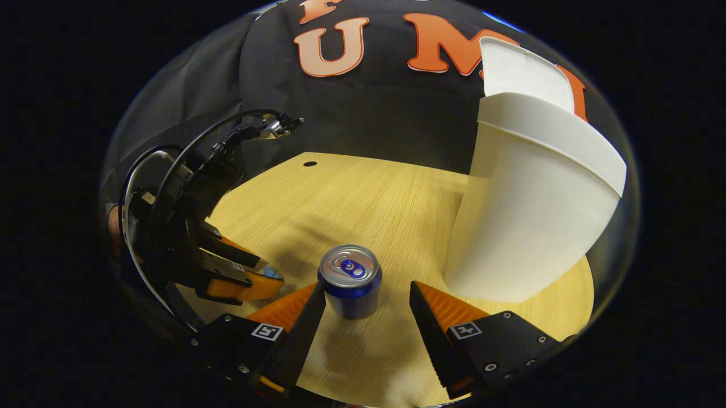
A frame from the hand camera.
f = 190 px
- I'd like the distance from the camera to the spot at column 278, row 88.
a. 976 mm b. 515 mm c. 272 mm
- b. 515 mm
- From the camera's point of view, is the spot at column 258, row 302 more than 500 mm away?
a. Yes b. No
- b. No
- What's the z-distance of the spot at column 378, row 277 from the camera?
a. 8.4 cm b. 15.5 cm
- b. 15.5 cm
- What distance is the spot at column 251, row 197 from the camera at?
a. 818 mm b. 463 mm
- b. 463 mm
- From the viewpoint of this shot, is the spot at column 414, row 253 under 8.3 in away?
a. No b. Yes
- a. No
